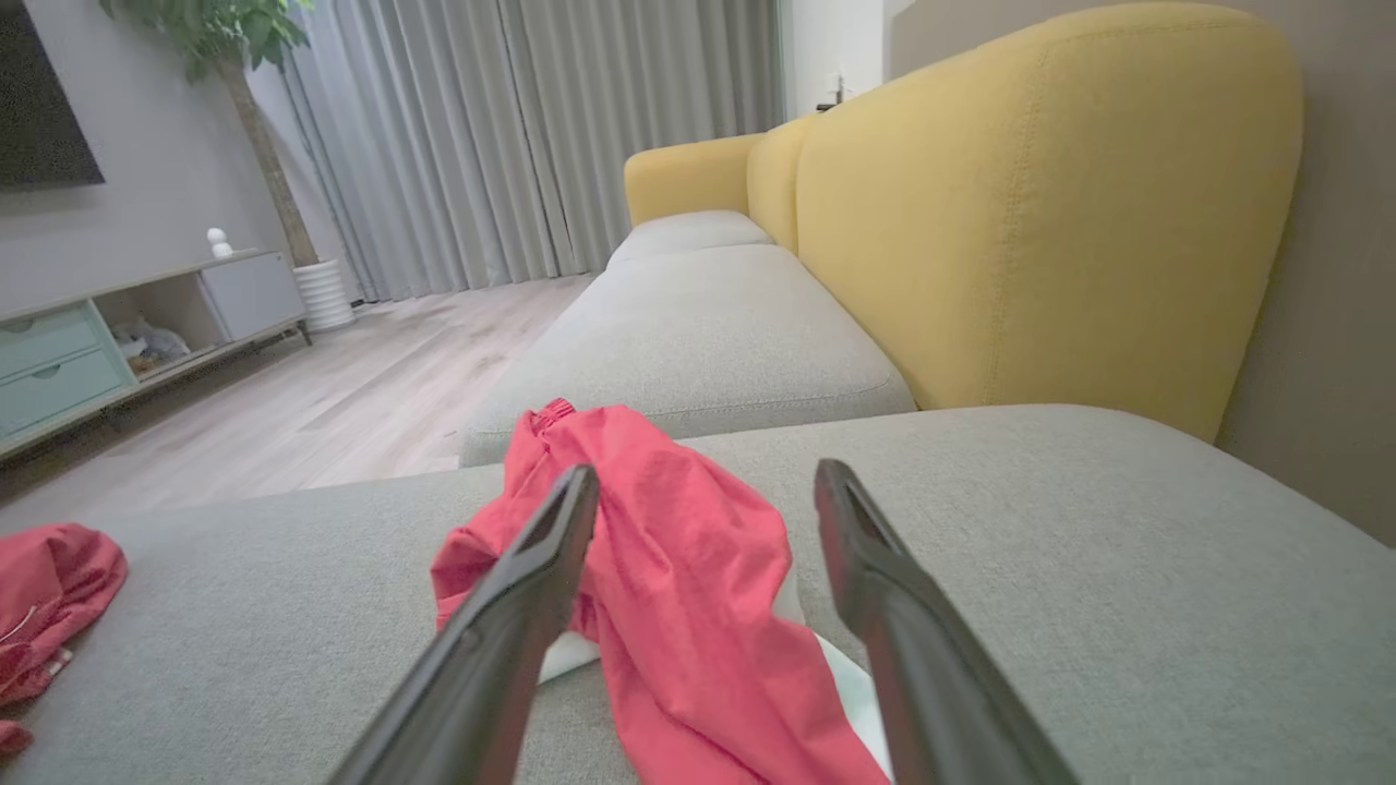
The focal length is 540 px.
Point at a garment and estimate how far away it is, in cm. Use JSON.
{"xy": [688, 566], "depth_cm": 22.4}
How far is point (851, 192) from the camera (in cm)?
94.6
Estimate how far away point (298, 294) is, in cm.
258.7
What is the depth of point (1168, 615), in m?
0.237
